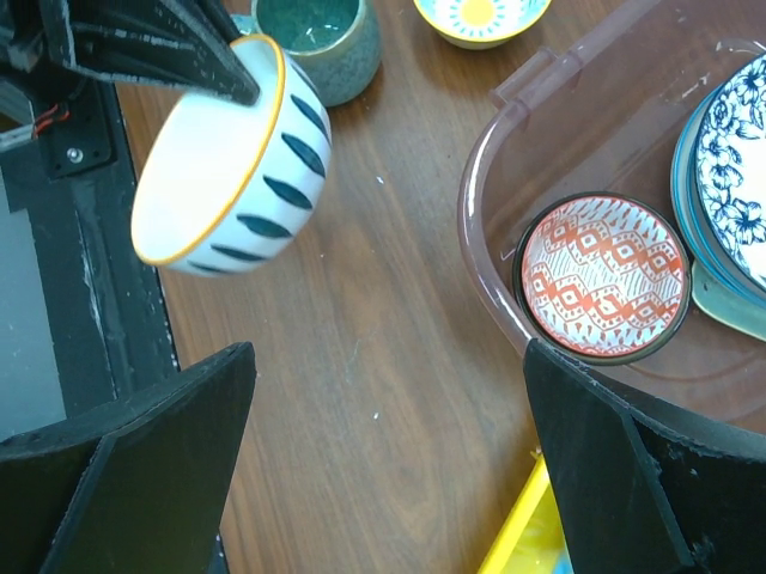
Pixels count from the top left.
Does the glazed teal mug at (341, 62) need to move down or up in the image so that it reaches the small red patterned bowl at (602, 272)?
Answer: Down
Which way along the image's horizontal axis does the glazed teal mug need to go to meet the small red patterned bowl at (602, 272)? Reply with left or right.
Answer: Right
